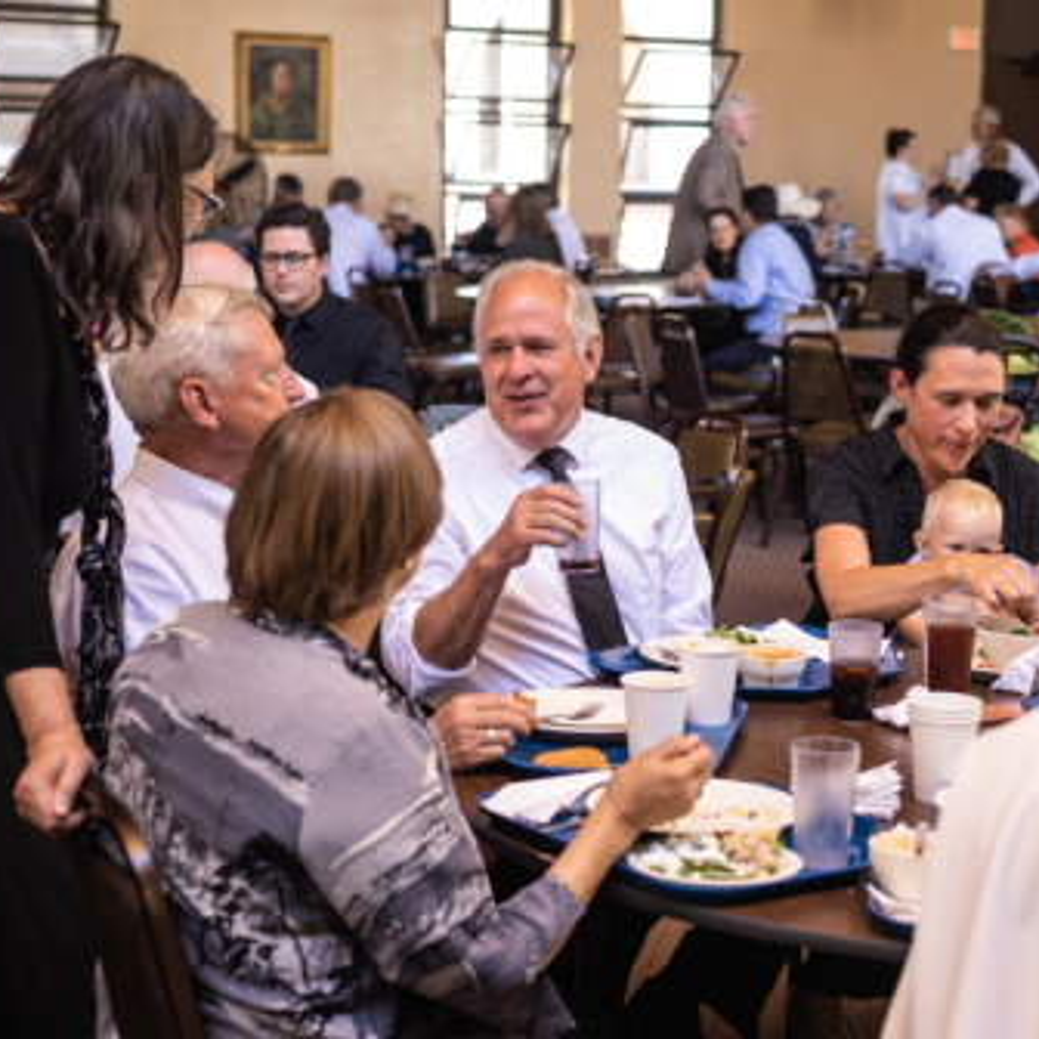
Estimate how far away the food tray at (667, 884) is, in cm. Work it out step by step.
Edge pixels: (500, 831), (870, 818)
Actual size: about 35.5 cm
Apparent size = sqrt((870 - 500)^2 + (831 - 818)^2) = 370 px
Focal length: about 1660 px
Distance = focal length * actual size / apparent size = 1660 * 35.5 / 370 = 159.3 cm
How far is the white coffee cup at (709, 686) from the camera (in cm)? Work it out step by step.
Edge pixels: (709, 637), (709, 726)
Actual size: about 10.9 cm
Apparent size = 726 - 637 = 89 px
Distance = focal length * actual size / apparent size = 1660 * 10.9 / 89 = 203.3 cm
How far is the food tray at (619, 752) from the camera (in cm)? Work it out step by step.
Edge pixels: (503, 763), (744, 720)
Actual size: about 29.5 cm
Apparent size = sqrt((744 - 503)^2 + (763 - 720)^2) = 245 px
Distance = focal length * actual size / apparent size = 1660 * 29.5 / 245 = 199.9 cm
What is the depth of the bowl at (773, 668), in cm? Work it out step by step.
Edge pixels: (738, 663), (807, 663)
Actual size: about 9.3 cm
Apparent size = 807 - 738 = 69 px
Distance = focal length * actual size / apparent size = 1660 * 9.3 / 69 = 223.7 cm
